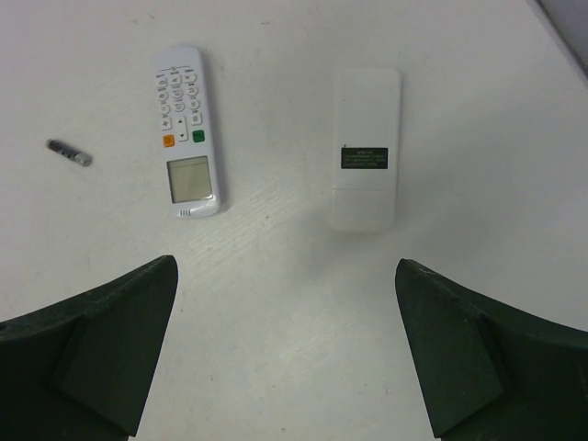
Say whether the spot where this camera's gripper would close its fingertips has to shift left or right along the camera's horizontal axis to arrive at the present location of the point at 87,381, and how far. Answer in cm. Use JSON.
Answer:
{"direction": "left", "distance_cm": 4.5}

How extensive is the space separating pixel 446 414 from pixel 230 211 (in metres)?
0.251

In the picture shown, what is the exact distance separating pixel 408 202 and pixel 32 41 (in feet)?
1.227

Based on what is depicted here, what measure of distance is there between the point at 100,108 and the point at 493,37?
0.346 metres

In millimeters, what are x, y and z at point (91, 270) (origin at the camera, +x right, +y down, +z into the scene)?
(-190, 49, 341)

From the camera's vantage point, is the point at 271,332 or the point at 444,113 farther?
the point at 271,332

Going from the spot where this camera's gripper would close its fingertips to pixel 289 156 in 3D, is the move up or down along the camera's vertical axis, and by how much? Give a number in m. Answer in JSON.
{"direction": "up", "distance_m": 0.073}

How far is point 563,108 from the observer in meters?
0.288

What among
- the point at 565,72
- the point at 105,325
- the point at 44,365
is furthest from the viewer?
the point at 565,72

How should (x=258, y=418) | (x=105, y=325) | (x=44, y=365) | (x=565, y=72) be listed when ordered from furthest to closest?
(x=258, y=418), (x=565, y=72), (x=105, y=325), (x=44, y=365)

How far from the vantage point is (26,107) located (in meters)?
0.339

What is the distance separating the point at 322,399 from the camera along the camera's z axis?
1.062ft

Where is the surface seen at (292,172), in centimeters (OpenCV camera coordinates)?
(0.1, -4.1, 31.5)

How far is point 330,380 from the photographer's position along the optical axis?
0.322 meters

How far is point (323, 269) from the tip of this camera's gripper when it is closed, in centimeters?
17.2

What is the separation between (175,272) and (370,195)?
0.614 ft

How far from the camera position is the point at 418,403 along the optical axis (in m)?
0.315

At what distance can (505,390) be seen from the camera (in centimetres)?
7.3

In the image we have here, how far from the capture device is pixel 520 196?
296 millimetres

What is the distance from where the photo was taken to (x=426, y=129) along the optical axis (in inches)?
11.84

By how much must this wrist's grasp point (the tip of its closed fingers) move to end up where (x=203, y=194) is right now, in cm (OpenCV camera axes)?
(-7.1, -4.0, 15.3)

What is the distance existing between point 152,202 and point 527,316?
1.015 feet

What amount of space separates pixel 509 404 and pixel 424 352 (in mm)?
45

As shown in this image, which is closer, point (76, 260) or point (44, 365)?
point (44, 365)

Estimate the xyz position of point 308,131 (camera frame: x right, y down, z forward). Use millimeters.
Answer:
(14, -75, 311)

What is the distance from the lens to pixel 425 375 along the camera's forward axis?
0.115 metres
